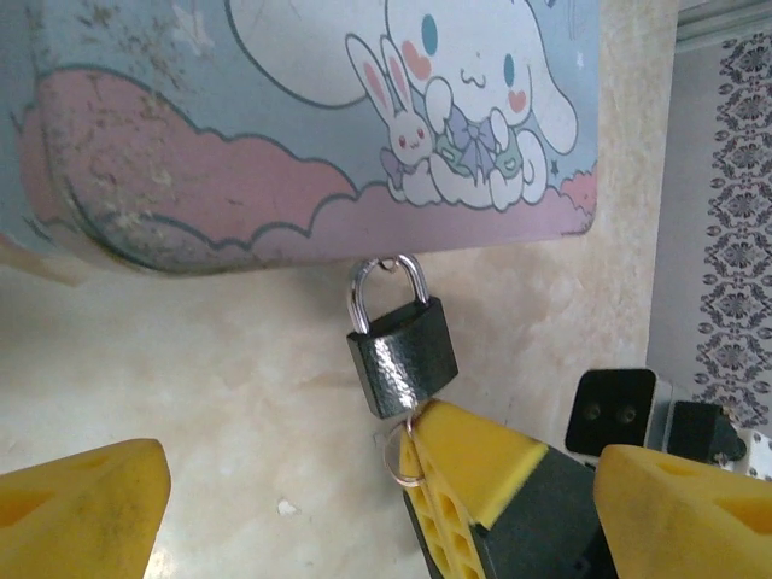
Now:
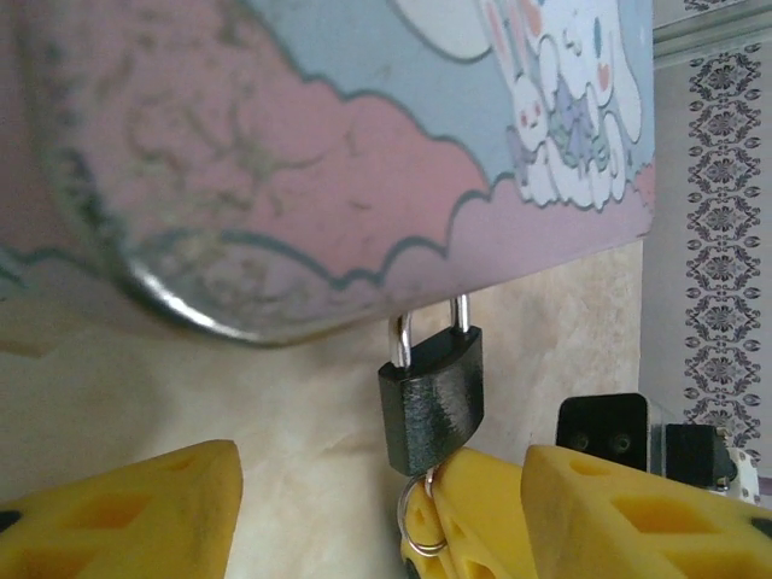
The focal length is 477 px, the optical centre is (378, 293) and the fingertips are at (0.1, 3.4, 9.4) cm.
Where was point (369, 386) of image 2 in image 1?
[341, 339]
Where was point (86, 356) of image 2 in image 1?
[107, 288]
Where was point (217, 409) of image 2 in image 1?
[208, 338]
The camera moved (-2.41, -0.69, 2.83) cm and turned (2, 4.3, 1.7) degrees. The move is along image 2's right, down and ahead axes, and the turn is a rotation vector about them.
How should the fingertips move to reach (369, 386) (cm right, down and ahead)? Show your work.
In image 1: (341, 339)
Lens distortion: small
With the camera's turn undone = (341, 339) rotated by (-2, -4.3, -1.7) degrees = (306, 358)
Shift in x = 306 - 369 = -63 px
Pixels from centre = 306 - 378 = -72 px
Depth = (focal length × move right - pixels from centre × move ahead) / shift = (477 × (-2.41) - (-72) × 2.83) / (-63) = (-1149.57 - (-203.76)) / (-63) = -945.81 / (-63) = 15.0 cm
Right of the camera = (x - centre x) × depth / focal length = (369 - 378) × 15.0 / 477 = -0.3 cm
Down from the camera = (y - centre y) × depth / focal length = (386 - 293) × 15.0 / 477 = 2.9 cm
Offset = (right, down, depth) - fingertips = (-0.3, 2.9, 15.0) - (0.1, 3.4, 9.4) = (-0.4, -0.5, 5.6) cm
Would closing now pinch that exact spot? no
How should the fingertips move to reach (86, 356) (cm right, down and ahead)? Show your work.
In image 1: (107, 288)
Lens distortion: small
With the camera's turn undone = (107, 288) rotated by (-2, -4.3, -1.7) degrees = (57, 314)
Shift in y = 314 - 356 = -42 px
Pixels from centre = 314 - 293 = 21 px
Depth = (focal length × move down - pixels from centre × move ahead) / shift = (477 × (-0.69) - 21 × 2.83) / (-42) = (-329.13 - 59.43) / (-42) = -388.56 / (-42) = 9.3 cm
Right of the camera = (x - centre x) × depth / focal length = (86 - 378) × 9.3 / 477 = -5.7 cm
Down from the camera = (y - centre y) × depth / focal length = (356 - 293) × 9.3 / 477 = 1.2 cm
Offset = (right, down, depth) - fingertips = (-5.7, 1.2, 9.3) - (0.1, 3.4, 9.4) = (-5.8, -2.2, -0.1) cm
Would closing now pinch that exact spot? no
